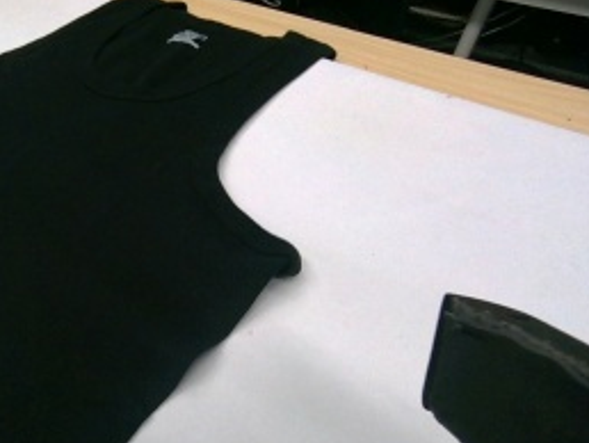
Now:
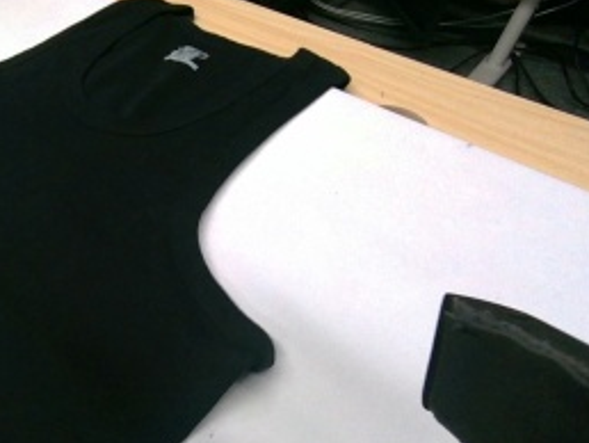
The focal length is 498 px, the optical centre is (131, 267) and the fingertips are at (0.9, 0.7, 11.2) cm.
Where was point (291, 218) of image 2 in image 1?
[300, 158]
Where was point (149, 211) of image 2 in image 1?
[170, 158]
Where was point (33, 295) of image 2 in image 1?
[70, 230]
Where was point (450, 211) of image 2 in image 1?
[439, 147]
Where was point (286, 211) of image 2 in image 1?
[295, 153]
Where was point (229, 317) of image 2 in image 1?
[255, 235]
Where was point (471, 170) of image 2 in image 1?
[453, 115]
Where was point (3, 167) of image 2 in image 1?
[28, 131]
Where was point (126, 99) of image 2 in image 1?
[137, 73]
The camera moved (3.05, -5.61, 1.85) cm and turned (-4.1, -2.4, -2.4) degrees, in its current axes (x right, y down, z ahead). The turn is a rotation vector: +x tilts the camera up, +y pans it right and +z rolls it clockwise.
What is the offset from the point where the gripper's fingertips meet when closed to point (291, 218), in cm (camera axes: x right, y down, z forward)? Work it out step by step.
Same point in image 1: (300, 158)
Lens distortion: small
With the camera's turn undone = (300, 158) rotated by (4.1, 2.4, 2.4) degrees = (332, 126)
Shift in y = 126 − 218 = -92 px
Pixels from centre = 126 − 267 = -141 px
Depth = (focal length × move down − pixels from centre × move ahead) / shift = (498 × (-5.61) − (-141) × 1.85) / (-92) = (-2793.78 − (-260.85)) / (-92) = -2532.93 / (-92) = 27.5 cm
Right of the camera = (x − centre x) × depth / focal length = (291 − 131) × 27.5 / 498 = 8.8 cm
Down from the camera = (y − centre y) × depth / focal length = (218 − 267) × 27.5 / 498 = -2.7 cm
Offset = (right, down, depth) − fingertips = (8.8, -2.7, 27.5) − (0.9, 0.7, 11.2) = (7.9, -3.4, 16.3) cm
Would the fingertips close on that exact spot? no
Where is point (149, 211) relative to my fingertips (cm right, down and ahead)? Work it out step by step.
Same point in image 1: (170, 158)
Lens distortion: small
With the camera's turn undone = (170, 158) rotated by (4.1, 2.4, 2.4) degrees = (197, 122)
Shift in y = 122 − 211 = -89 px
Pixels from centre = 122 − 267 = -145 px
Depth = (focal length × move down − pixels from centre × move ahead) / shift = (498 × (-5.61) − (-145) × 1.85) / (-89) = (-2793.78 − (-268.25)) / (-89) = -2525.53 / (-89) = 28.4 cm
Right of the camera = (x − centre x) × depth / focal length = (149 − 131) × 28.4 / 498 = 1.0 cm
Down from the camera = (y − centre y) × depth / focal length = (211 − 267) × 28.4 / 498 = -3.2 cm
Offset = (right, down, depth) − fingertips = (1.0, -3.2, 28.4) − (0.9, 0.7, 11.2) = (0.1, -3.9, 17.2) cm
Would the fingertips close on that exact spot? no
